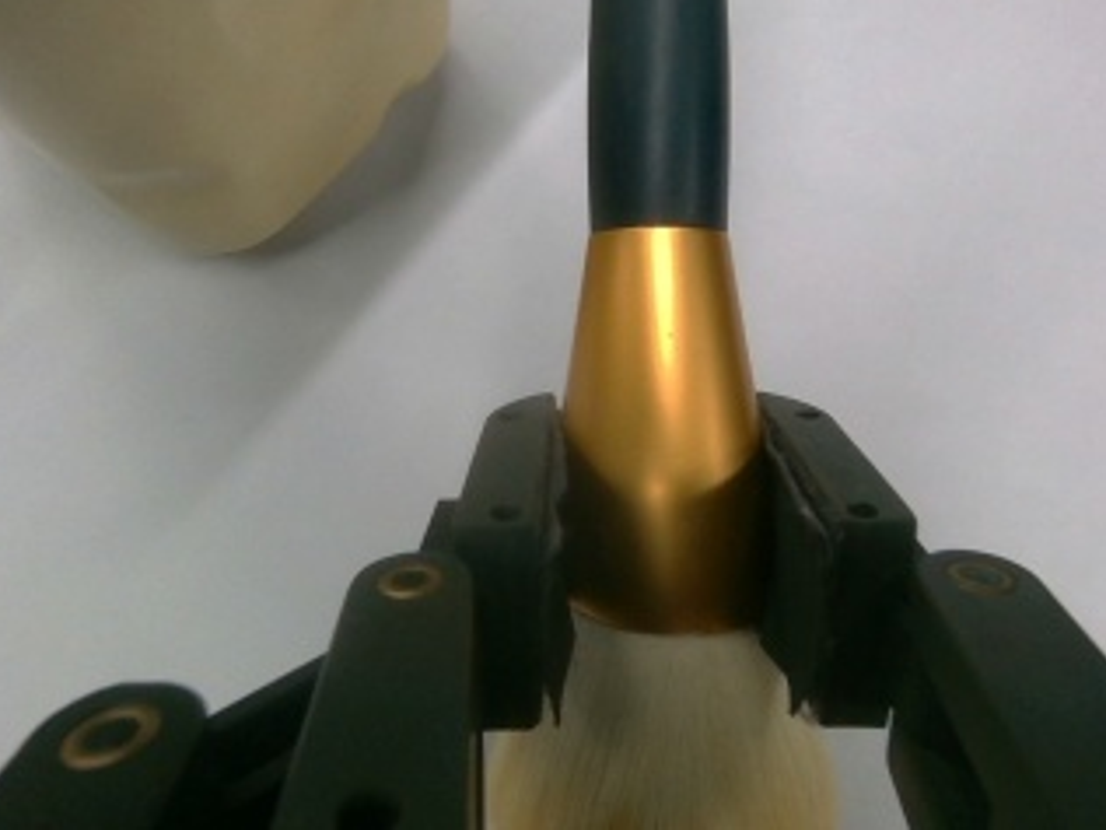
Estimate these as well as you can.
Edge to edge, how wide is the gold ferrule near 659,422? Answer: 20 mm
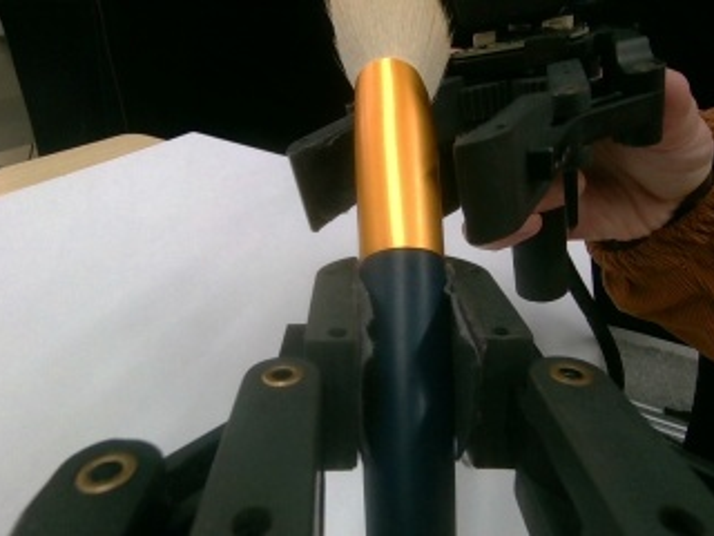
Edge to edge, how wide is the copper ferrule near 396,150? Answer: 16 mm
